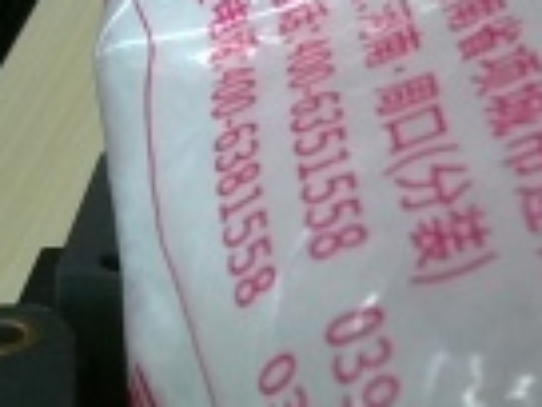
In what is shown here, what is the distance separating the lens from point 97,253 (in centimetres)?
9.9

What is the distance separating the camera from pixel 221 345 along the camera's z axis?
0.077 meters

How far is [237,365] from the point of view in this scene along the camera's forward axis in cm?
7.5

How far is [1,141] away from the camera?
0.446 metres

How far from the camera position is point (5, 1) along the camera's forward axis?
2065 mm

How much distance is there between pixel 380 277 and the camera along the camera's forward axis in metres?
0.069

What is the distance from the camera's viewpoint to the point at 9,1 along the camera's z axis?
205.3 cm

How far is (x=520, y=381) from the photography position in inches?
2.41

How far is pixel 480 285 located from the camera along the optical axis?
0.215ft
